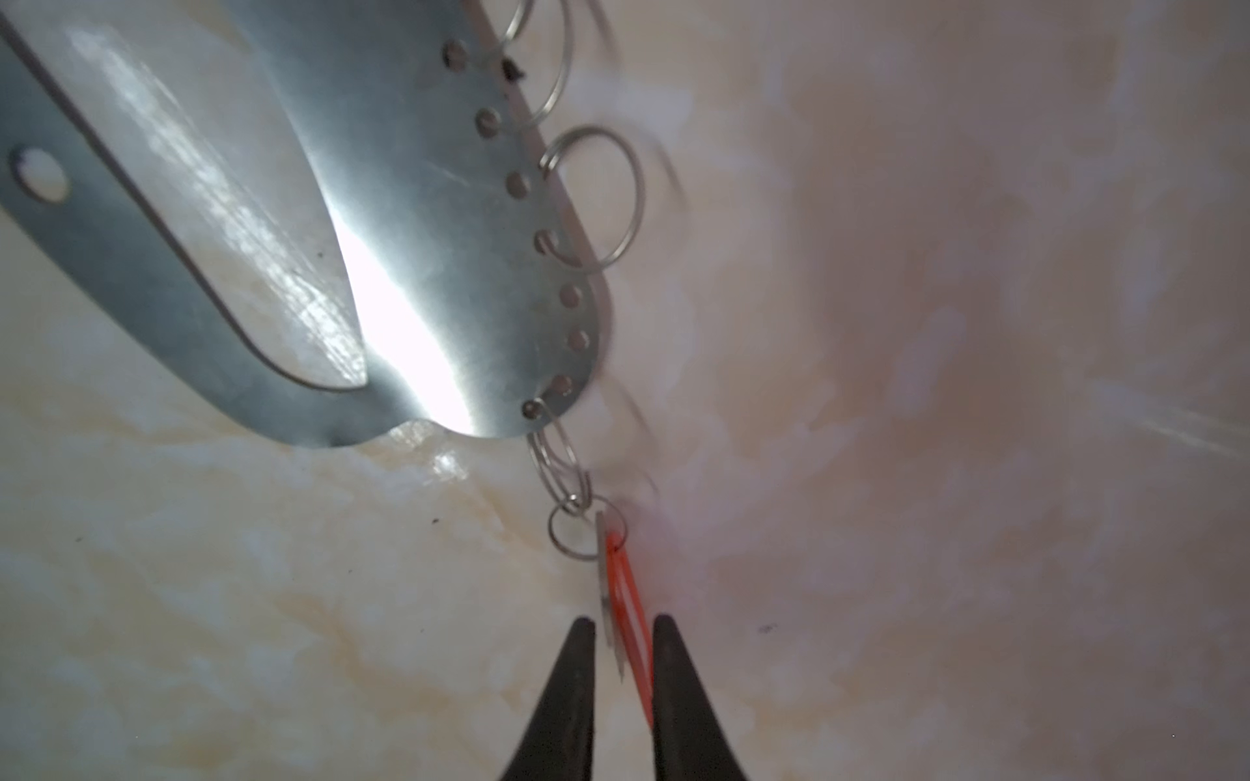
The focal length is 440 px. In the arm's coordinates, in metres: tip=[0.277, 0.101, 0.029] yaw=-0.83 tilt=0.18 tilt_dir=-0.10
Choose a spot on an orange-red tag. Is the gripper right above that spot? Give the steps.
Orange-red tag: at (622, 589)
Going straight down, the gripper lands at: (606, 574)
Error right in the image ≈ 0.005 m
Error up in the image ≈ -0.007 m
Image right, in the arm's axes = (cos(yaw), sin(yaw)) = (cos(-0.83), sin(-0.83)) = (0.675, -0.738)
Image up, in the arm's axes = (-sin(yaw), cos(yaw)) = (0.738, 0.675)
Move = error right * image right + error up * image up = 0.005 * (0.675, -0.738) + (-0.007) * (0.738, 0.675) = (-0.002, -0.008) m
Target = tip + move = (0.277, 0.101) + (-0.002, -0.008) = (0.275, 0.093) m
Length of the move = sqrt((-0.002)^2 + (-0.008)^2) = 0.008 m
Lined up (within 0.02 m)? 0.008 < 0.02, so yes
